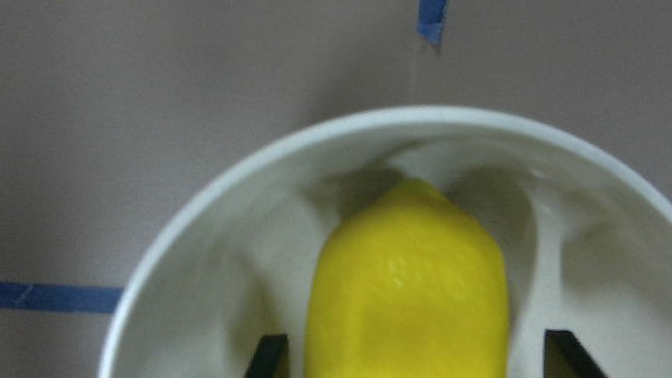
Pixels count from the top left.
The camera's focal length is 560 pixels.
Would you say the bowl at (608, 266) is left or right of the gripper? Tell me briefly. Hmm, right.
How far left or right should I steer the arm to line up with the lemon? Use cm. Tell me briefly. I'd say 0.3 centimeters left.
Along the approach direction, how far is the bowl past the fingertips? Use cm. Tell me briefly. That'd be 0.9 centimeters.
Q: Based on the wrist camera image, which vertical direction must the end effector shift to point directly at the lemon? Tell me briefly. Up, in its own frame.
